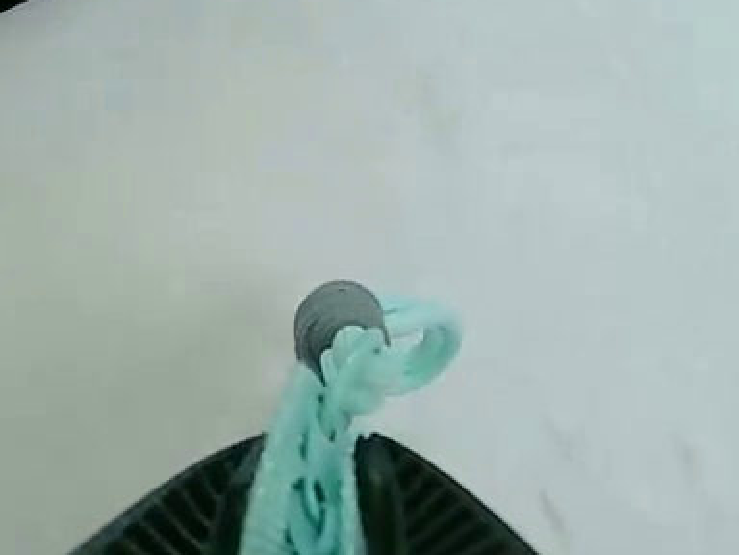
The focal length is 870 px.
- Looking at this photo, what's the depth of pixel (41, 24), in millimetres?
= 376
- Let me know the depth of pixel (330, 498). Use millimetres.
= 130
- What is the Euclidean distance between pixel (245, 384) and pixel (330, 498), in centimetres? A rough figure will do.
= 19
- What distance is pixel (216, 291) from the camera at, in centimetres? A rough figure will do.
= 33
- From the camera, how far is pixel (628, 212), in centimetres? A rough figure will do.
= 31
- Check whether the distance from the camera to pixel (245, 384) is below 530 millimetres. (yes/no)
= yes
